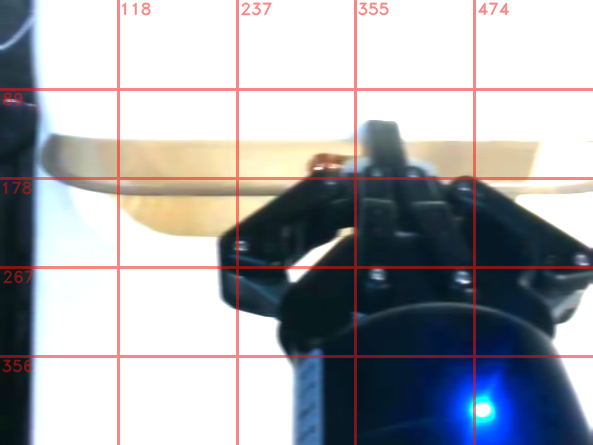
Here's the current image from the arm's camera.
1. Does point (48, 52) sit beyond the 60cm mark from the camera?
No
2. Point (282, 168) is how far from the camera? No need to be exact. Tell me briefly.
Point (282, 168) is at a depth of 27cm.
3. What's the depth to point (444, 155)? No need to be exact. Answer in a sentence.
The distance from the camera to point (444, 155) comes out to 28cm.
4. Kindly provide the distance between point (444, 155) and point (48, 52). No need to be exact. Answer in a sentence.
The actual distance between point (444, 155) and point (48, 52) is close to 19cm.
